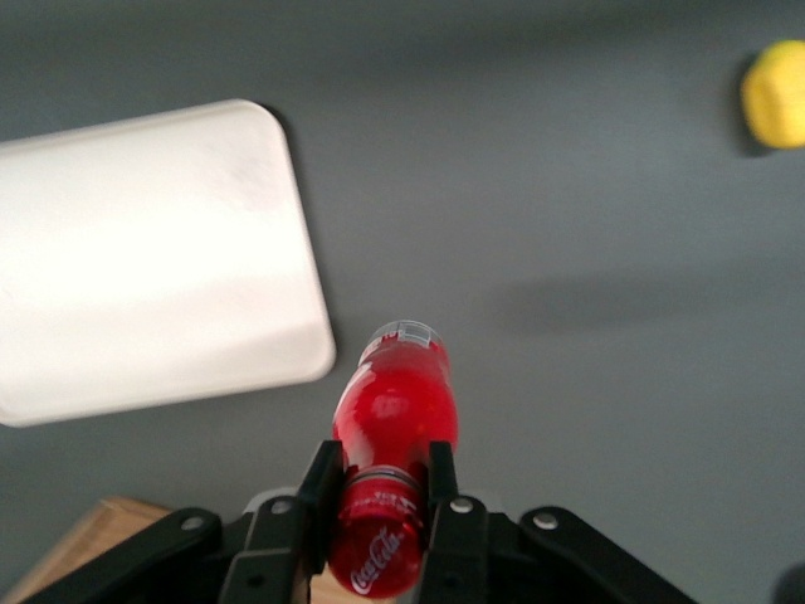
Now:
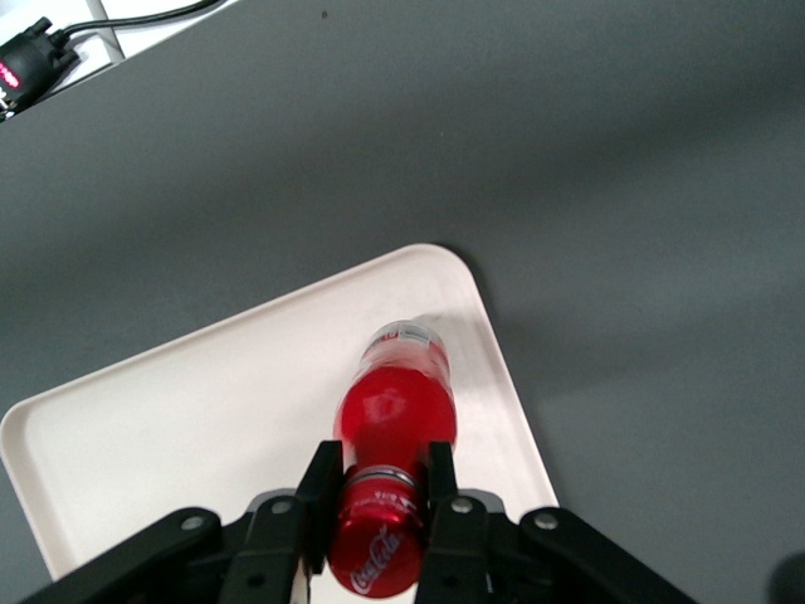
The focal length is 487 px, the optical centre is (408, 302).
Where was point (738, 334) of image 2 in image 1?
[457, 210]
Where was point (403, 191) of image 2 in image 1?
[241, 56]
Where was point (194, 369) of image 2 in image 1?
[62, 165]
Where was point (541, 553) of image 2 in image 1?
on the gripper
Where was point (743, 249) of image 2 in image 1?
[470, 152]
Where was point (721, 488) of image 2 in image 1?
[429, 310]
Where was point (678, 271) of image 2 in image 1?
[426, 158]
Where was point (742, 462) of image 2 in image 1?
[445, 295]
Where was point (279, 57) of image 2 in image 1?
out of view
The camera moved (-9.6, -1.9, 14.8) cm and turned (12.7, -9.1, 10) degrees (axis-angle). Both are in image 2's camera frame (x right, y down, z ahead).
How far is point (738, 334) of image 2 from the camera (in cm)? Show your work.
Match in image 1: (457, 210)
Lens distortion: small
Corrected for the turn = (457, 210) rotated by (-12.7, 9.1, -10) degrees = (528, 304)
Parallax in x = 528 − 738 = -210 px
Pixels from centre = 528 − 408 = 120 px
Depth = (focal length × move right − pixels from centre × move ahead) ÷ parallax = (487 × (-9.6) − 120 × 14.8) ÷ (-210) = (-4675.2 − 1776) ÷ (-210) = -6451.2 ÷ (-210) = 30.7 cm
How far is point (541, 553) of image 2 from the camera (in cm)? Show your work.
Match in image 1: it moves with the camera, so can't triangulate
Depth by eye ≈ 9.6 cm
